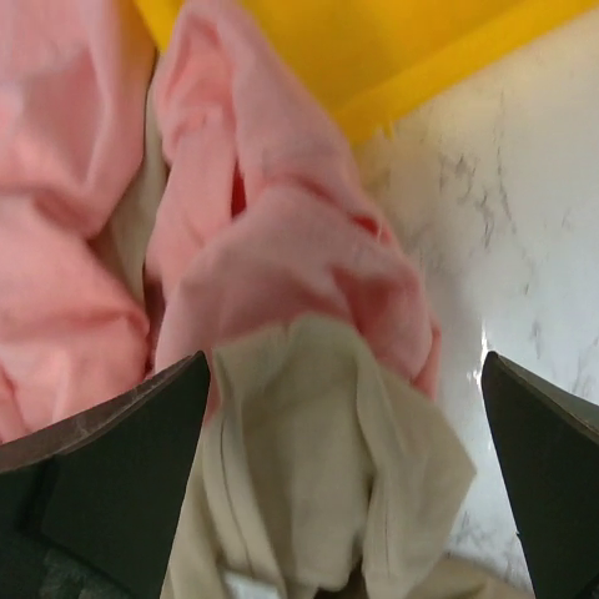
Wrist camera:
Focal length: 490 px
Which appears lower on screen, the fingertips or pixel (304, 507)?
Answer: Pixel (304, 507)
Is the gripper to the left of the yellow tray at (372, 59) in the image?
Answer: Yes
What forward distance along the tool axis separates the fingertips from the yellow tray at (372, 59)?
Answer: About 15.3 centimeters
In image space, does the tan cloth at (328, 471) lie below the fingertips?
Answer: Yes
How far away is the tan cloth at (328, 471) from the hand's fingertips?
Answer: About 4.3 centimeters
